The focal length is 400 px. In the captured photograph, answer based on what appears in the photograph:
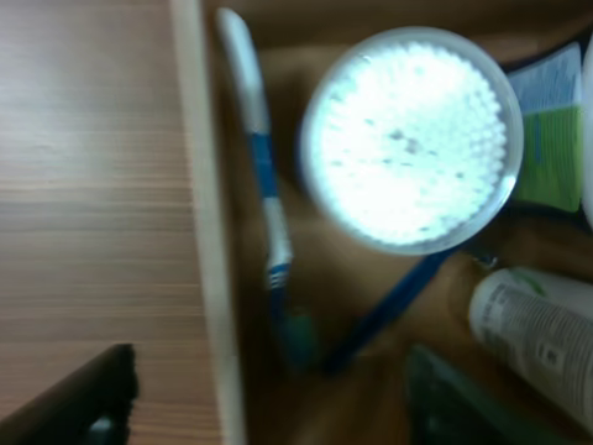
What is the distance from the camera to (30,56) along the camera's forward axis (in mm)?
206

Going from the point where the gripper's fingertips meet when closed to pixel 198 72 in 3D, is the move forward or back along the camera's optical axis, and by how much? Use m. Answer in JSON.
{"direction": "forward", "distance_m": 0.027}

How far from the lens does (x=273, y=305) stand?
0.757 feet

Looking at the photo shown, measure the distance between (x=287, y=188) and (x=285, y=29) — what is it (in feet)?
0.271

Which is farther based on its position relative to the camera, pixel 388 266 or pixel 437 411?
pixel 388 266

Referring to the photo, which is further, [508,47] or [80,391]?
[508,47]

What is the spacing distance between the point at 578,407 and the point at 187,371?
0.191 m

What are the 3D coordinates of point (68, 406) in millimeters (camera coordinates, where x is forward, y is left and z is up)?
(63, 38, -30)

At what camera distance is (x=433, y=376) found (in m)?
0.080

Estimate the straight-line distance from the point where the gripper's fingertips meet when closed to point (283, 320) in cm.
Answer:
14.1

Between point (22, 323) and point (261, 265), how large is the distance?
0.143 m

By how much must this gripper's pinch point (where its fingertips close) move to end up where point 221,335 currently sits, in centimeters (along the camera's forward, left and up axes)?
(3.8, 1.8, -0.4)

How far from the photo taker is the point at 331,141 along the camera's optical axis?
0.487 ft

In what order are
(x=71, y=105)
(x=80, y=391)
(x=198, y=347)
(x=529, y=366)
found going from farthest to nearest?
1. (x=198, y=347)
2. (x=71, y=105)
3. (x=529, y=366)
4. (x=80, y=391)

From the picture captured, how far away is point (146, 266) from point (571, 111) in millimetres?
209

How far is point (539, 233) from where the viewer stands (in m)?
0.238

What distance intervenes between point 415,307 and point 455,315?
2.5cm

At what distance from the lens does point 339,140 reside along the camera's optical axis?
0.488 ft

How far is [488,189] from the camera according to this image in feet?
0.511

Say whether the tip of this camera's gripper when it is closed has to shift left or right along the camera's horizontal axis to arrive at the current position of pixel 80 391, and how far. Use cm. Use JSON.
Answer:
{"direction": "left", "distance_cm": 3.1}

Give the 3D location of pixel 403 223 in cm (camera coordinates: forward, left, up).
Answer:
(15.6, -4.1, 0.0)

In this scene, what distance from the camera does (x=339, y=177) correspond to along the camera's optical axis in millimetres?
151

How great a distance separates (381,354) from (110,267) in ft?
0.553

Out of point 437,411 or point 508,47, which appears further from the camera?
point 508,47

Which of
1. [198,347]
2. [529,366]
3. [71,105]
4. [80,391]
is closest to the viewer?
[80,391]

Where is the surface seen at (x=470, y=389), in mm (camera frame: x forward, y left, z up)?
(72, -30, -29)

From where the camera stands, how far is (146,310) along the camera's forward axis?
23.0 cm
